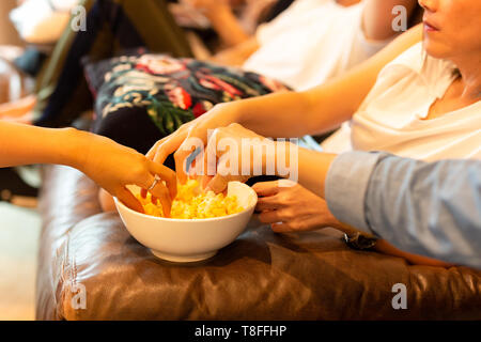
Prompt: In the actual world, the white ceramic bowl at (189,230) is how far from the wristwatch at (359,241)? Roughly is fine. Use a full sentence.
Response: Measured in 3D, the distance from the white ceramic bowl at (189,230) to the wristwatch at (359,241) is 0.3 meters.

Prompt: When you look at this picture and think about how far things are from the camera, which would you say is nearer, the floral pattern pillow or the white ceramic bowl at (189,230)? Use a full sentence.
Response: Comparing the floral pattern pillow with the white ceramic bowl at (189,230), the nearer to the camera is the white ceramic bowl.

